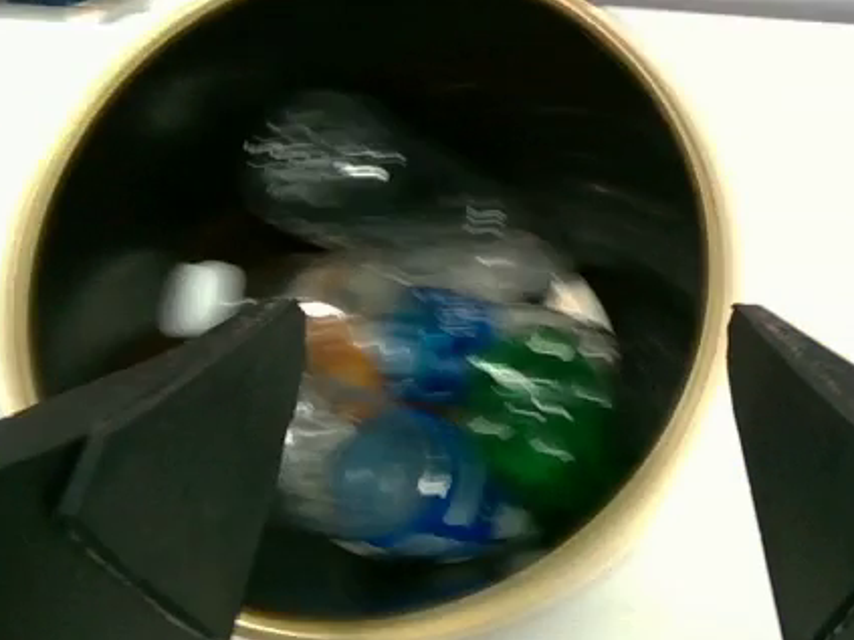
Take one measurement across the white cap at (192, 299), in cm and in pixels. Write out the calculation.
Actual size ≈ 3.3 cm
Edges: (160, 303), (242, 295)
Size in the image = √((242 − 160)² + (303 − 295)²) = 82 px
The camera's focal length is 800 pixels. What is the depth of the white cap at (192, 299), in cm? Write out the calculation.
Distance = focal length × actual size / size in the image = 800 × 3.3 / 82 = 32.2 cm
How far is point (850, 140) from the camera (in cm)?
55.7
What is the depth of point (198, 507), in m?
0.105
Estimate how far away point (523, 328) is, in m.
0.315
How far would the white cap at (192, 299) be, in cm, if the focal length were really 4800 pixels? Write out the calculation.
Distance = focal length × actual size / size in the image = 4800 × 3.3 / 82 = 193.2 cm
